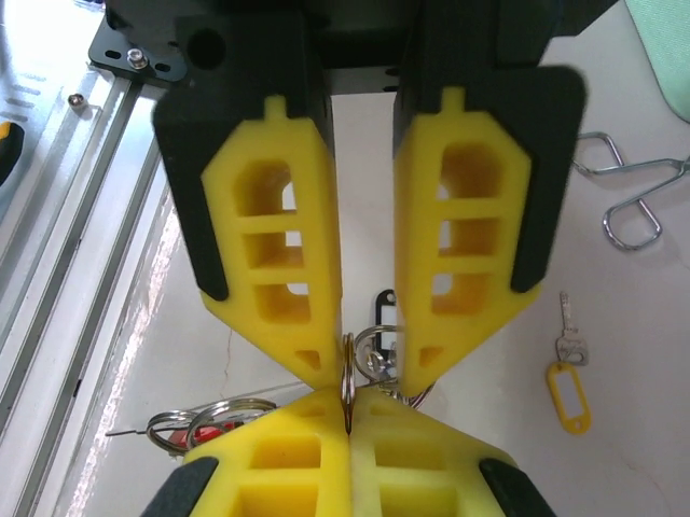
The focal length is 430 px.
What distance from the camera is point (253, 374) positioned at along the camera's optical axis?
0.864ft

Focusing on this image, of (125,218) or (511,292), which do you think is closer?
(511,292)

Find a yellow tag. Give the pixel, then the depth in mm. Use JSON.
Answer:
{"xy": [568, 396], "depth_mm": 287}

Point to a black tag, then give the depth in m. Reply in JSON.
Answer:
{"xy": [383, 304], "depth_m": 0.286}

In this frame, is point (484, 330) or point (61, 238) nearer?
point (484, 330)

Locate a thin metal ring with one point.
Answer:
[348,372]

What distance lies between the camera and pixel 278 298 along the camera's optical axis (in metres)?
0.087

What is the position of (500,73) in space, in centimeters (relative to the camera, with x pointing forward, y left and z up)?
(6.4, -2.4, 2.8)

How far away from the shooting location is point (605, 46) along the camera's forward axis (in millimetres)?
381

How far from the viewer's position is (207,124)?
6.8cm

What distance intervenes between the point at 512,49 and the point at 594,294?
30.4cm

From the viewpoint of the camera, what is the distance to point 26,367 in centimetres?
24.6

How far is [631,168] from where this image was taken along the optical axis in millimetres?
347

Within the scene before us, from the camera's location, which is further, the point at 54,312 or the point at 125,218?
the point at 125,218

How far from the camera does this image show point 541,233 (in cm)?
7.4

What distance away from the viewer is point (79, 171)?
0.279 meters

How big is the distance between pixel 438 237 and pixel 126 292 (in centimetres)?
24.5

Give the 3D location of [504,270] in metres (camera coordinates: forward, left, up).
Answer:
(0.078, -0.030, -0.002)

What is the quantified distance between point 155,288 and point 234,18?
23.3cm
